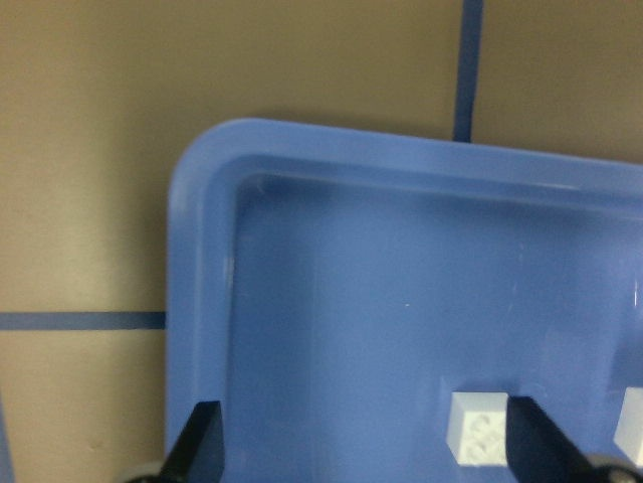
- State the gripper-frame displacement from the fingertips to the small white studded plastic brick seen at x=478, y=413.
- 8 cm to the right; 6 cm down; 12 cm forward
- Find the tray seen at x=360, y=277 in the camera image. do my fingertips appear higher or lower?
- Lower
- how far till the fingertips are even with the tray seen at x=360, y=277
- Approx. 11 cm
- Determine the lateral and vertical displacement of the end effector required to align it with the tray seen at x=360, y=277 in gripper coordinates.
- 1 cm to the right; 3 cm up
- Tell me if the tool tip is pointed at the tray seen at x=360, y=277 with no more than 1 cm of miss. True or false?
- False
